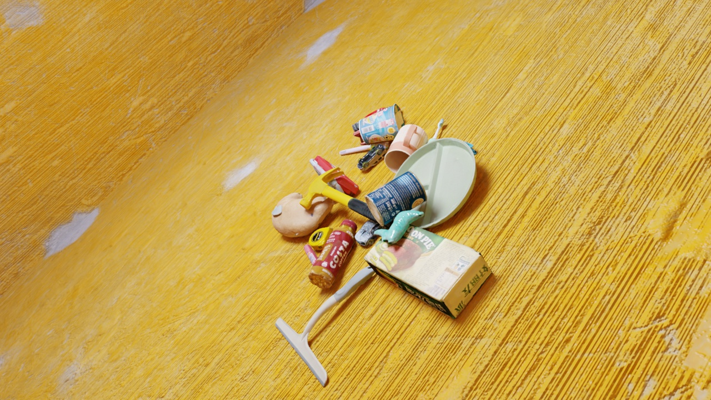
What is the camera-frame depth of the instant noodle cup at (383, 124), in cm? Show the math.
Opposite edges: (357, 130), (403, 115)
Physical span across the line of sight ≈ 13.2 cm
Span in pixels = sqrt((403 - 357)^2 + (130 - 115)^2) = 48 px
Focal length ≈ 510 px
Depth = focal length * physical span / span in pixels = 510 * 13.2 / 48 = 140.2 cm
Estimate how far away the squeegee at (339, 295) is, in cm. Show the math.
Opposite edges: (287, 341), (375, 273)
Physical span across the line of sight ≈ 22.8 cm
Span in pixels = sqrt((375 - 287)^2 + (341 - 273)^2) = 111 px
Depth = focal length * physical span / span in pixels = 510 * 22.8 / 111 = 104.8 cm
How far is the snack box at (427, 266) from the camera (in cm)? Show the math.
Opposite edges: (379, 238), (475, 294)
Physical span across the line of sight ≈ 21.1 cm
Span in pixels = sqrt((475 - 379)^2 + (294 - 238)^2) = 111 px
Depth = focal length * physical span / span in pixels = 510 * 21.1 / 111 = 96.9 cm
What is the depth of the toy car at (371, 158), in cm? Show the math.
Opposite edges: (388, 142), (360, 170)
Physical span across the line of sight ≈ 10.7 cm
Span in pixels = sqrt((388 - 360)^2 + (170 - 142)^2) = 40 px
Depth = focal length * physical span / span in pixels = 510 * 10.7 / 40 = 136.4 cm
